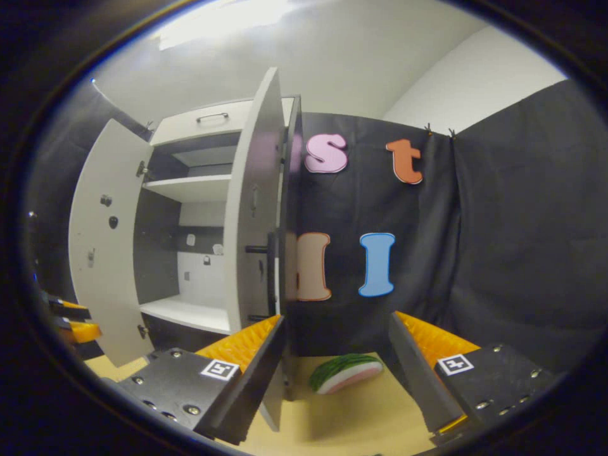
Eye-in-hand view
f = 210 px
Estimate depth: point column 376, row 221. I need it in inches. Roughly is fine.
33
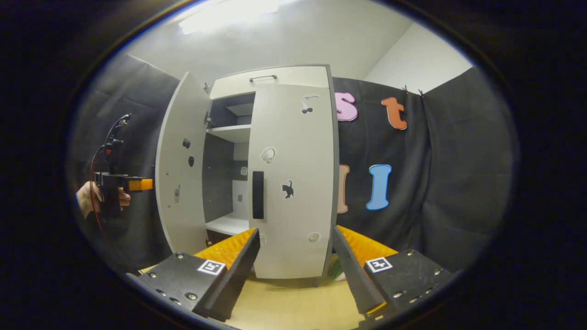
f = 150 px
Estimate depth: point column 290, row 217. I need it in inches. Roughly is fine.
17
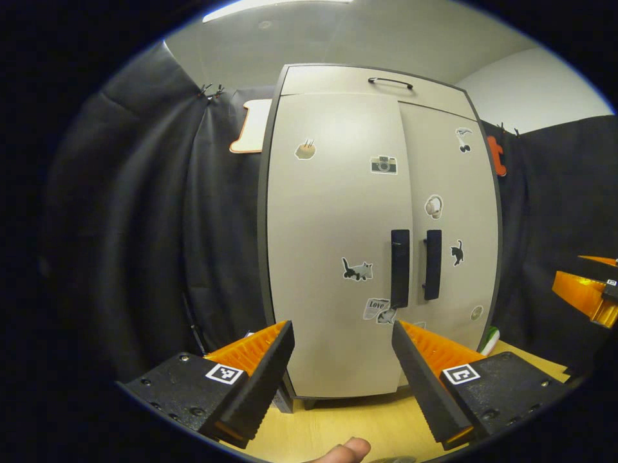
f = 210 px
Estimate depth: point column 441, row 262. I need it in inches. Roughly is fine.
13
